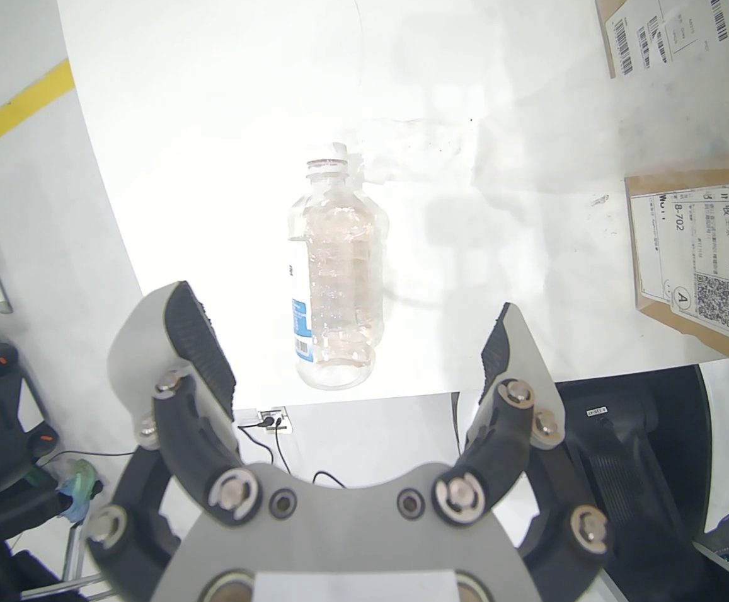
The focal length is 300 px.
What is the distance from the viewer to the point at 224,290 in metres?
0.295

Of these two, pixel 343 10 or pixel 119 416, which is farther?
pixel 119 416

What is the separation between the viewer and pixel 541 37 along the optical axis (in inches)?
7.83

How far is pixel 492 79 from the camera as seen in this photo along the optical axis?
0.212 metres

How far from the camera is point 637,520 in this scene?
552 millimetres

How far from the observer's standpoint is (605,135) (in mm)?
211

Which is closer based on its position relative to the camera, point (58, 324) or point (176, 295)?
point (176, 295)

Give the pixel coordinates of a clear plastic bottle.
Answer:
(338,285)

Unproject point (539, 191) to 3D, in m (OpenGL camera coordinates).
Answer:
(0.134, 0.084, -0.231)

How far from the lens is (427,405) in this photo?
0.963 meters

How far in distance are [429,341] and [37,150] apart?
149.7 centimetres

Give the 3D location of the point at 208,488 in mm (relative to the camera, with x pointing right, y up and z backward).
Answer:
(-32, -39, -61)

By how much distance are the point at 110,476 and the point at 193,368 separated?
1.890 meters

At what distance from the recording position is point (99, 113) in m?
0.260

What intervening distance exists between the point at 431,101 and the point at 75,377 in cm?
168.3

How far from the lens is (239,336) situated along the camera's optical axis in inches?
12.13

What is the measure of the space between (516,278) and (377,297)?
0.117m

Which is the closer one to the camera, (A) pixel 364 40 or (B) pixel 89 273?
(A) pixel 364 40
